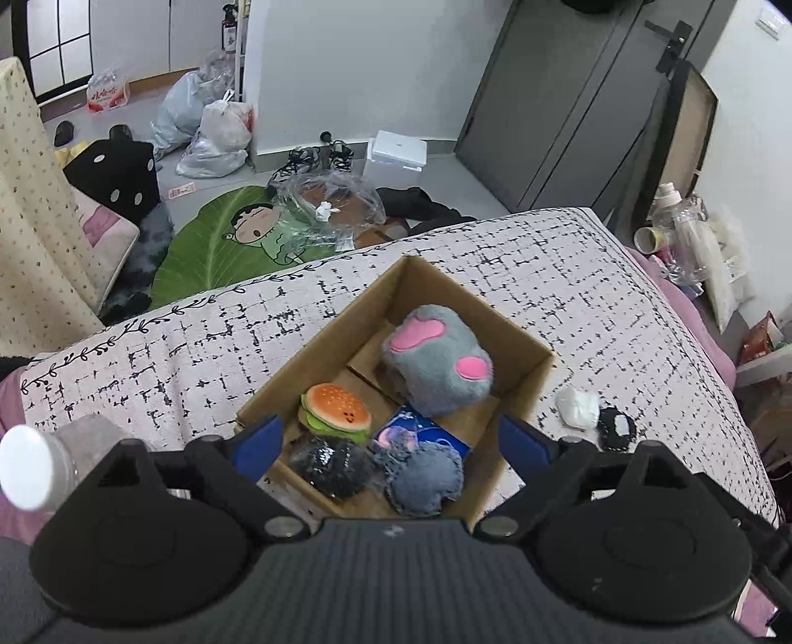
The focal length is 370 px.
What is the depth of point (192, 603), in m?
0.037
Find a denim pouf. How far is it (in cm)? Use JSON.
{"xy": [425, 476], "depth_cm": 25.0}
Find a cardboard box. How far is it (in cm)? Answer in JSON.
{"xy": [519, 347], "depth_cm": 29.5}
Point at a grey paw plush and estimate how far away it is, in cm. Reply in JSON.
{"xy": [437, 364], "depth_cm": 26.5}
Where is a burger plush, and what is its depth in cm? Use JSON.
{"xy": [335, 406], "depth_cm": 26.6}
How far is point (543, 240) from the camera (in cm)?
50.5
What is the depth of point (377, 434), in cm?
28.4
